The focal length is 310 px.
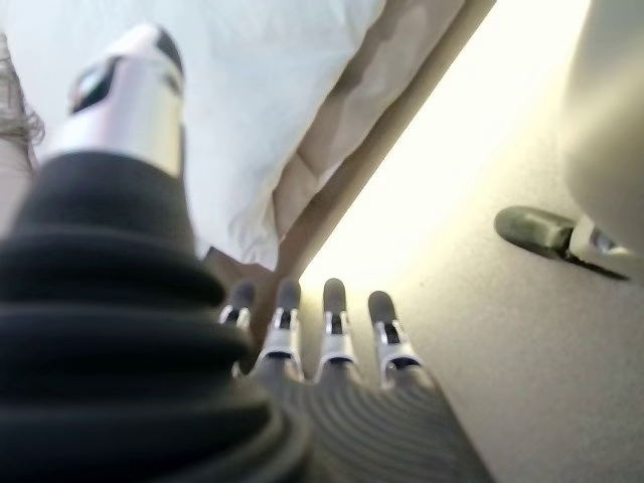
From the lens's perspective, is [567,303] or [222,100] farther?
[567,303]

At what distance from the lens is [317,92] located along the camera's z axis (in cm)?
37.8

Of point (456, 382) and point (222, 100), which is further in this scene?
point (456, 382)

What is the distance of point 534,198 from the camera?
541 mm

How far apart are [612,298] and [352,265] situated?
0.410 m

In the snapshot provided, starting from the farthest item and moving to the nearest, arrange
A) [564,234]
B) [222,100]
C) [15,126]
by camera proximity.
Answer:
1. [15,126]
2. [564,234]
3. [222,100]

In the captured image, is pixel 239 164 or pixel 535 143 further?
pixel 535 143

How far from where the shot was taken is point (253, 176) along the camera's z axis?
374mm

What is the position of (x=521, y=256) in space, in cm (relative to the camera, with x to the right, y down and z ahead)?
(38.0, 5.3, 54.8)

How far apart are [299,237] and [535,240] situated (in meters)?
0.389

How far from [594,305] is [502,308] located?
0.122 metres

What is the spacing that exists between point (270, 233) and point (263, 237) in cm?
1.1

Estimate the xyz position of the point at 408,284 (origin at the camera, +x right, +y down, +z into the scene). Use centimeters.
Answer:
(21.6, 11.8, 62.7)

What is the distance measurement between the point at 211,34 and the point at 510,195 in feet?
1.746

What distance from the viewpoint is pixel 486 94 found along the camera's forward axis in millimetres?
576

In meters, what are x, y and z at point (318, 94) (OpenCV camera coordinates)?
(0.023, -0.157, 0.380)

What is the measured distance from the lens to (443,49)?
466 millimetres

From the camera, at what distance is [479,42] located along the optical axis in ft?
1.894

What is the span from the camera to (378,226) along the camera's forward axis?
65.9 cm

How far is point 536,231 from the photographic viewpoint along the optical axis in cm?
52.5

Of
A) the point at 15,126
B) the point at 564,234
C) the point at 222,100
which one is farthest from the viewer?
the point at 15,126

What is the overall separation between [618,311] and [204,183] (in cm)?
63.6

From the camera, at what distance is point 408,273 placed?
2.059ft
